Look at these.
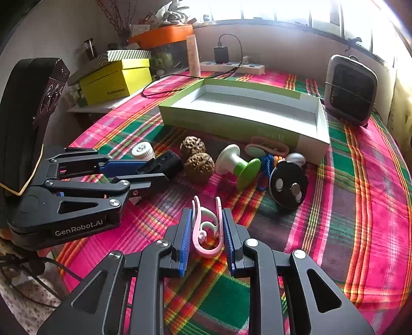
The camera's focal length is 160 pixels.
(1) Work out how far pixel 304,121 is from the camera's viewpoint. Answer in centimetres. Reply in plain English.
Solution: Roughly 21.3cm.
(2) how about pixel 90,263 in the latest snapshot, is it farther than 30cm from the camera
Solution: No
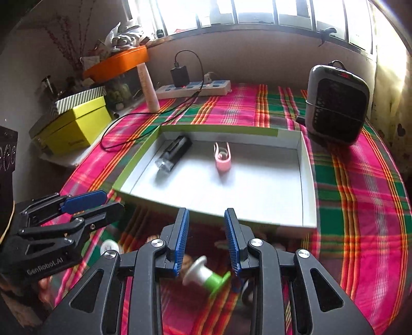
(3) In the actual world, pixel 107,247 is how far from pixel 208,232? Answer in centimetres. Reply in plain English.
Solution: Straight line: 12.3cm.
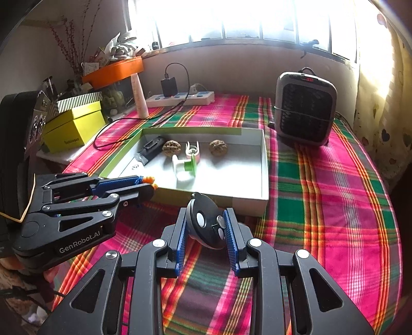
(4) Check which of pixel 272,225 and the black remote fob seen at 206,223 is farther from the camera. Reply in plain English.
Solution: Pixel 272,225 is farther.
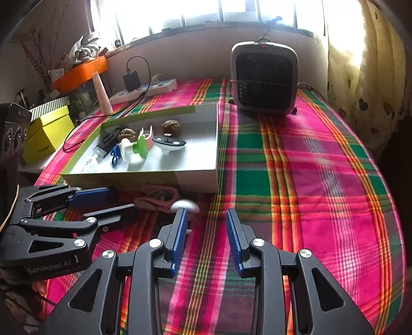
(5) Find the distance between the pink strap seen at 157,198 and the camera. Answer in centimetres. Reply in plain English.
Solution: The depth is 15.5cm.
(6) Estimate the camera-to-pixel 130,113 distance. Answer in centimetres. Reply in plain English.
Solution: Maybe 35.6cm.
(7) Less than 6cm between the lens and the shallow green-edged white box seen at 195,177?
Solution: No
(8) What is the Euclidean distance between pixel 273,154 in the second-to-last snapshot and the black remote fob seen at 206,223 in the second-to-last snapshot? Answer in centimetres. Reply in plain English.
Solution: That's roughly 20.4cm.
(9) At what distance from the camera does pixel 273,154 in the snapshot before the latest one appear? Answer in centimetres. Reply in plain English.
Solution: 25.4cm.
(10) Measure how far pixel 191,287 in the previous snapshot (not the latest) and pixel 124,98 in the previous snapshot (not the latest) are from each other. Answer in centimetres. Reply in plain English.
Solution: I'd say 67.2cm.
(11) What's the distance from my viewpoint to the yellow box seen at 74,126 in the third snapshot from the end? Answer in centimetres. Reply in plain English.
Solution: It's about 31.7cm away.
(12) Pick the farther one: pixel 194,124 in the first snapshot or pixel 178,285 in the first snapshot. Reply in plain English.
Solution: That would be pixel 194,124 in the first snapshot.
